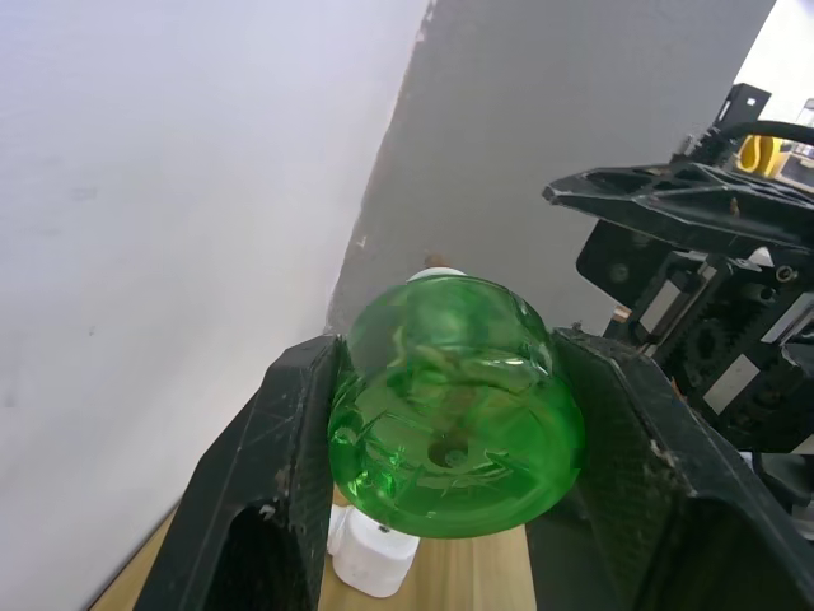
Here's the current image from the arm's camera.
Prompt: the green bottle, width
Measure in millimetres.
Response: Something like 39 mm.

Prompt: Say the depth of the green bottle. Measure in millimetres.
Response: Its depth is about 81 mm.

